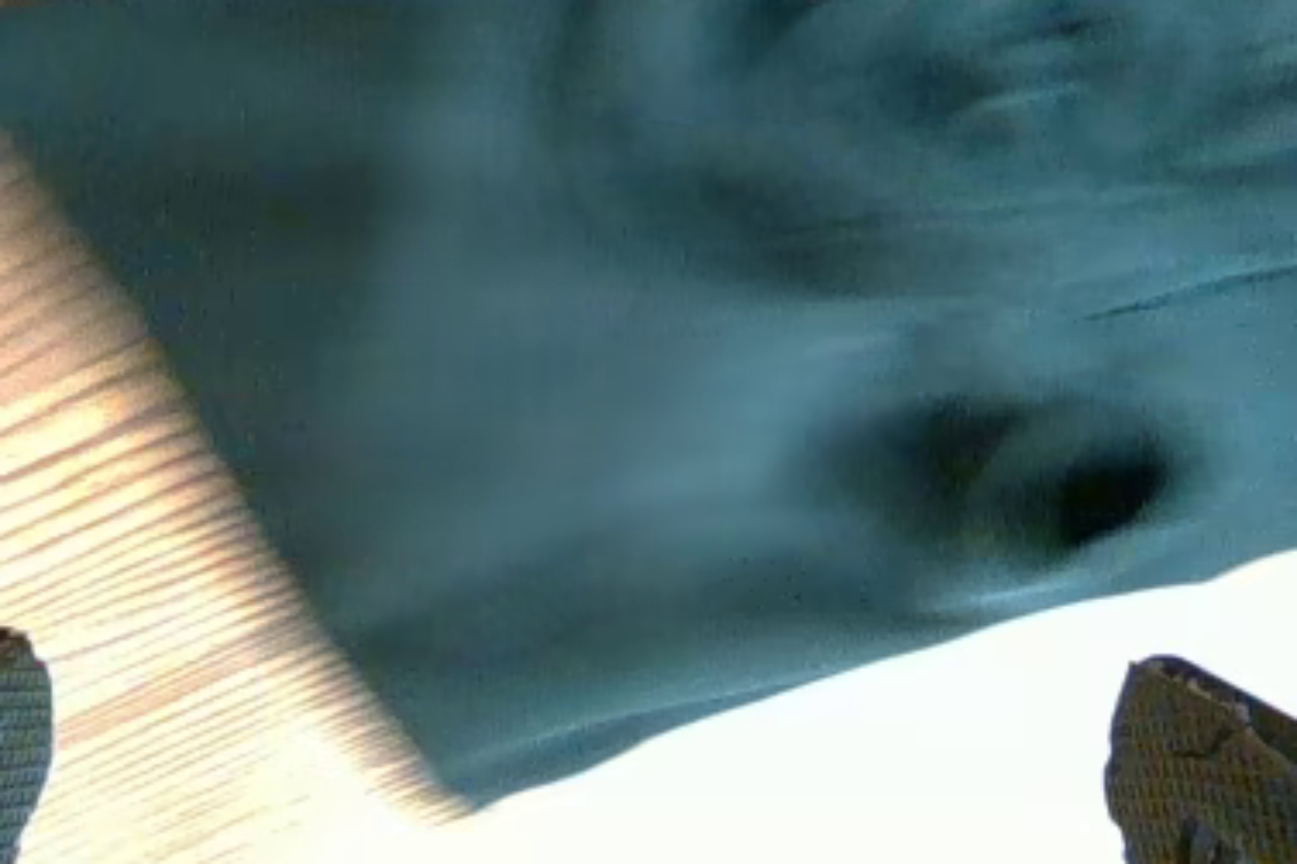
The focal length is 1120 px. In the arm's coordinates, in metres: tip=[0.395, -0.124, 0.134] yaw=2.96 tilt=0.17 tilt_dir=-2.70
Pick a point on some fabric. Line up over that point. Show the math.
Fabric: at (872, 170)
Where the gripper would land: (490, 233)
Gap right in the image ≈ 0.075 m
Gap up in the image ≈ 0.013 m
Image right, in the arm's axes = (cos(yaw), sin(yaw)) = (cos(2.96), sin(2.96)) = (-0.984, 0.181)
Image up, in the arm's axes = (-sin(yaw), cos(yaw)) = (-0.181, -0.984)
Move = gap right × image right + gap up × image up = 0.075 × (-0.984, 0.181) + 0.013 × (-0.181, -0.984) = (-0.076, 0.001) m
Target = tip + move = (0.395, -0.124) + (-0.076, 0.001) = (0.319, -0.123) m
Length of the move = √((-0.076)² + 0.001²) = 0.076 m
Lined up before moving (within 0.02 m)? 0.076 ≥ 0.02, so no
